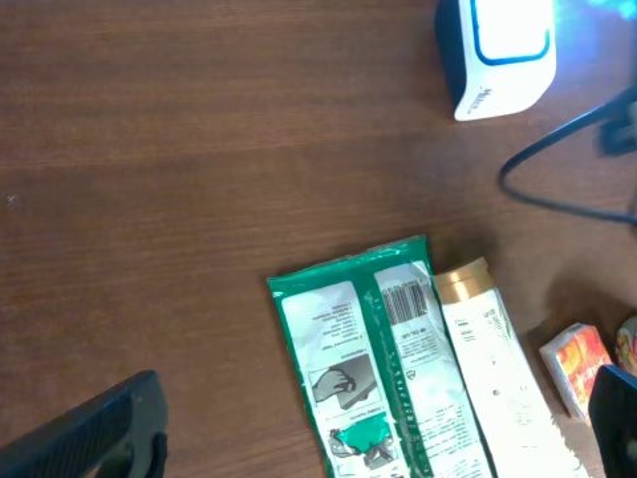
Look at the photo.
Input: How far forward, along the gripper's axis, is the pale green packet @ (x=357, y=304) from the tips of the jaws?
A: 23.2cm B: 11.2cm C: 48.0cm
Output: A
Input: How far laterally do the gripper fingers have to travel to be aligned with the pale green packet?
A: 2.0cm right B: 2.0cm left
Output: B
